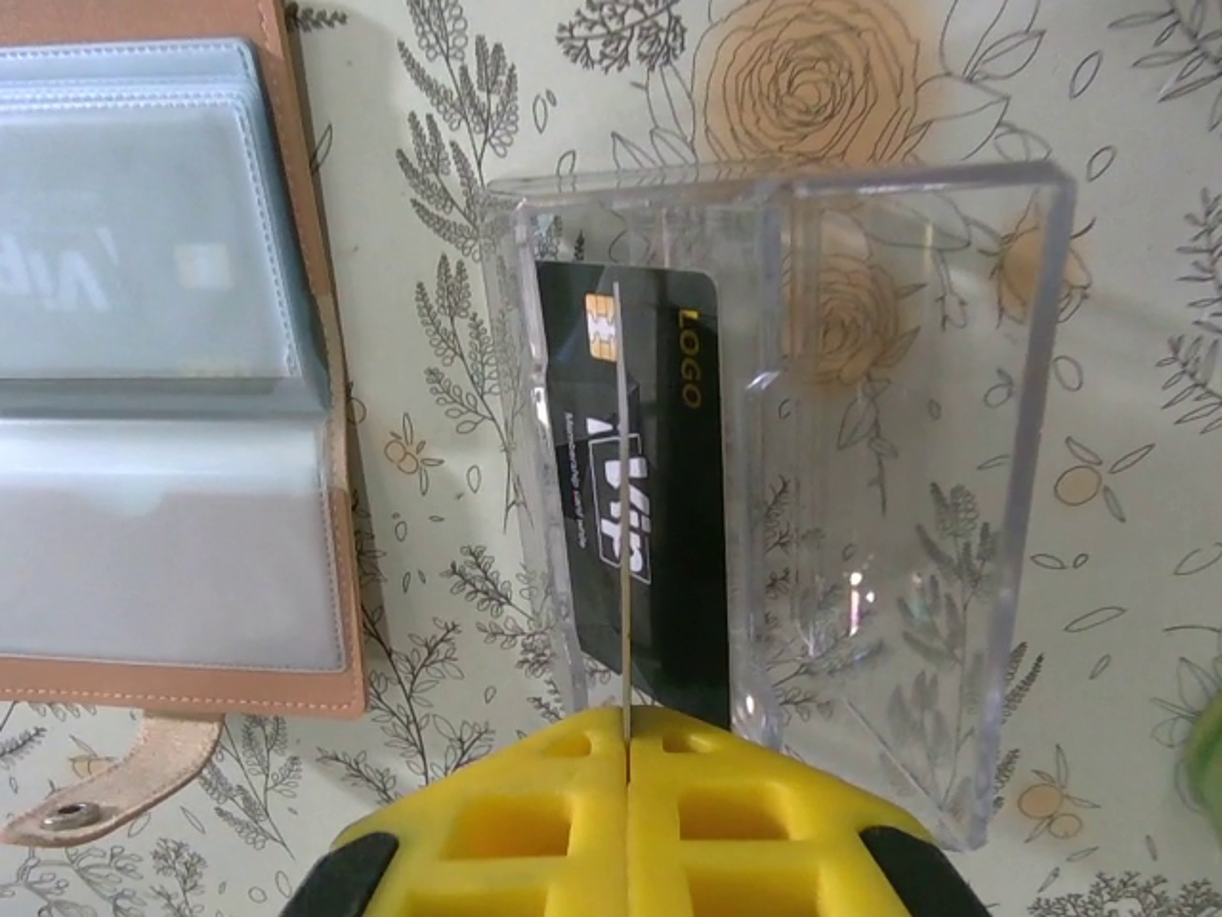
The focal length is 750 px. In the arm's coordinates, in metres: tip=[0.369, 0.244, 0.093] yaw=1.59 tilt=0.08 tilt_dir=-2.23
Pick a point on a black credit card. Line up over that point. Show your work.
Black credit card: at (659, 518)
Where the gripper would land: (637, 561)
Gap right in the picture ≈ 0.004 m
Gap up in the picture ≈ 0.010 m
Picture right, in the arm's axes = (cos(yaw), sin(yaw)) = (cos(1.59), sin(1.59)) = (-0.019, 1.000)
Picture up, in the arm's axes = (-sin(yaw), cos(yaw)) = (-1.000, -0.019)
Move = gap right × picture right + gap up × picture up = 0.004 × (-0.019, 1.000) + 0.010 × (-1.000, -0.019) = (-0.010, 0.004) m
Goal = tip + move = (0.369, 0.244) + (-0.010, 0.004) = (0.359, 0.248) m
Distance to move = √((-0.010)² + 0.004²) = 0.011 m
Lined up before the move (within 0.02 m)? 0.011 < 0.02, so yes
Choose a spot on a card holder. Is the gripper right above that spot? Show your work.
Card holder: at (335, 480)
Where the gripper would land: (637, 561)
Gap right in the picture ≈ -0.068 m
Gap up in the picture ≈ 0.002 m
Picture right, in the arm's axes = (cos(yaw), sin(yaw)) = (cos(1.59), sin(1.59)) = (-0.019, 1.000)
Picture up, in the arm's axes = (-sin(yaw), cos(yaw)) = (-1.000, -0.019)
Move = gap right × picture right + gap up × picture up = -0.068 × (-0.019, 1.000) + 0.002 × (-1.000, -0.019) = (-0.001, -0.068) m
Goal = tip + move = (0.369, 0.244) + (-0.001, -0.068) = (0.368, 0.176) m
Distance to move = √((-0.001)² + (-0.068)²) = 0.068 m
Lined up (within 0.02 m)? 0.068 ≥ 0.02, so no
